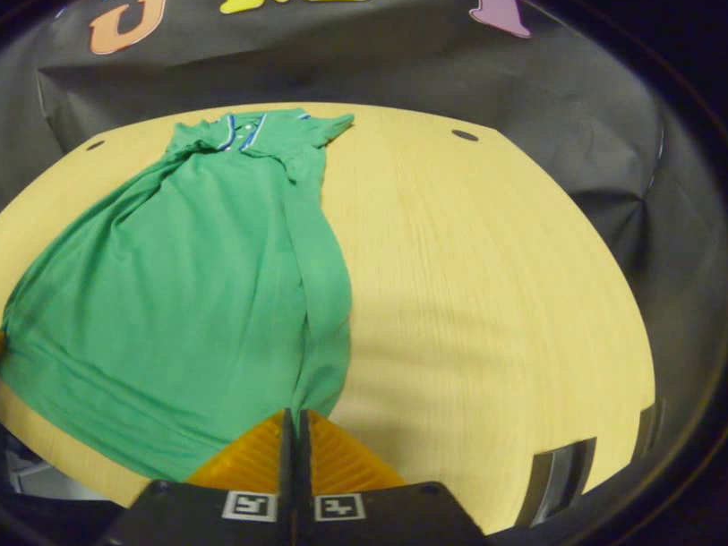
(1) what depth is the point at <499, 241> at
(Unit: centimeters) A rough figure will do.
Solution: 28 cm
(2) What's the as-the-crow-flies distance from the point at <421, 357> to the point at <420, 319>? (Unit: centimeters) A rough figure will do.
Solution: 3 cm
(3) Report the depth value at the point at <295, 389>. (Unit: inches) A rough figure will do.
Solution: 6 in
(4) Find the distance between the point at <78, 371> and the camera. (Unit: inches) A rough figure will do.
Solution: 5 in
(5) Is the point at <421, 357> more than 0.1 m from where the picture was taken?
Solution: Yep
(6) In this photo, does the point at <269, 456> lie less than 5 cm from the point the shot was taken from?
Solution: Nope
